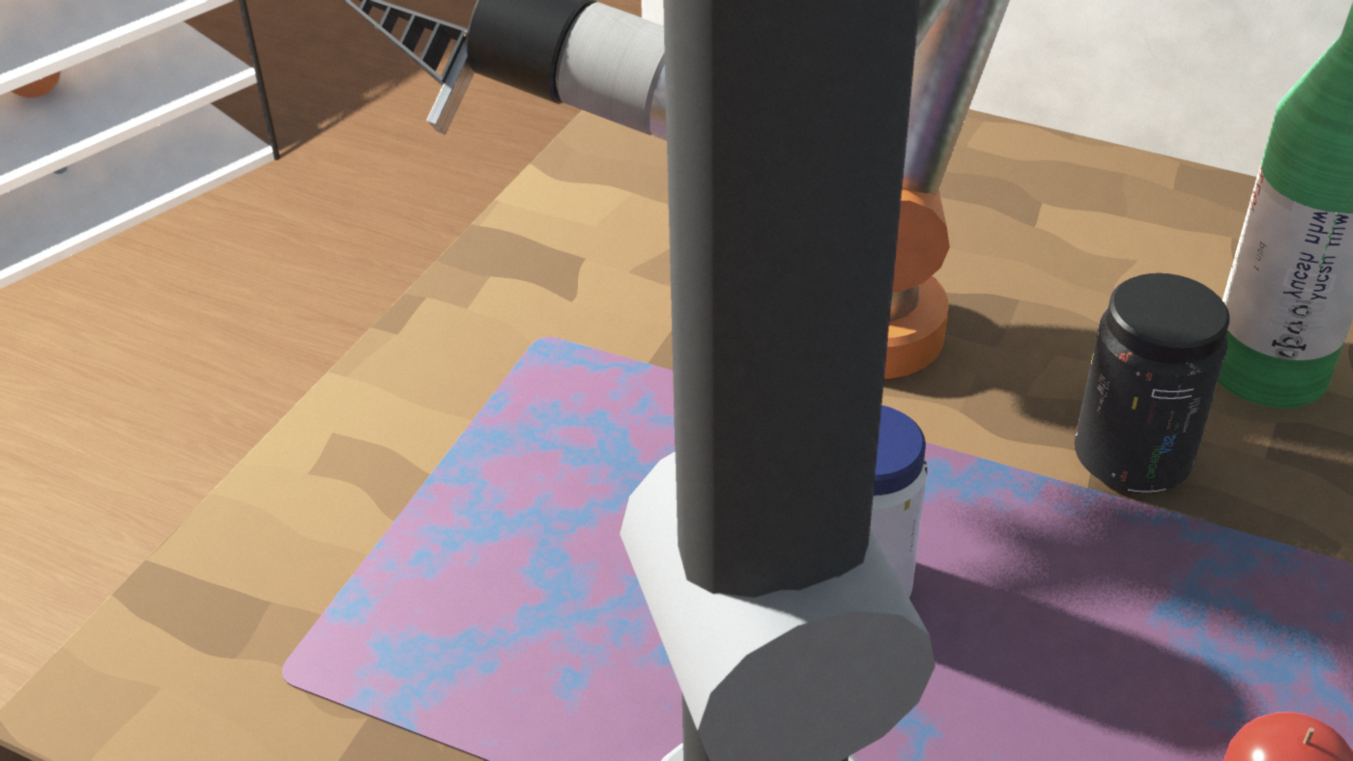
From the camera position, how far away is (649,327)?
41.56 inches

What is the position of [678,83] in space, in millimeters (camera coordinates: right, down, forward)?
(1, -84, 446)

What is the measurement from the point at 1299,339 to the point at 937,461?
0.751 ft

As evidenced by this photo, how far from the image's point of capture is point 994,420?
0.984 metres

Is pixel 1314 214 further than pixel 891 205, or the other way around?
pixel 1314 214

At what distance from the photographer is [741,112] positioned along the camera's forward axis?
43.4 cm

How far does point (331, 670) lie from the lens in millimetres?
846

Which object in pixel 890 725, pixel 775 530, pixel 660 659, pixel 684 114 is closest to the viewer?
pixel 684 114

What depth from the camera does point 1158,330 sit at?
34.01 inches

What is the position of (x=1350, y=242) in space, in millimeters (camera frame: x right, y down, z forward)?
(385, -79, 902)

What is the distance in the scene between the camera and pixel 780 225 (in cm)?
45.6

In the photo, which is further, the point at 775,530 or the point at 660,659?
the point at 660,659

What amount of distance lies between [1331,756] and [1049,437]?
287 millimetres

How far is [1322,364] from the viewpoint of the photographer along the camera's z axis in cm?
96.9

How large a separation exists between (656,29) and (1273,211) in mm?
379

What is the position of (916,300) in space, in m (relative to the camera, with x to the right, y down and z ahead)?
(0.153, -0.051, 1.009)

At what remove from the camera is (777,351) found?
0.488 meters

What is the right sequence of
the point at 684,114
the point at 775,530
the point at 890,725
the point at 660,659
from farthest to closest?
the point at 660,659 > the point at 890,725 > the point at 775,530 > the point at 684,114

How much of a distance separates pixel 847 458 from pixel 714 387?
55 mm

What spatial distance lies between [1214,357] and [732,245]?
494mm

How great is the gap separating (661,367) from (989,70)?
1.292 ft

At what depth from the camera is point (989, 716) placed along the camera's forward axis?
81.8 centimetres
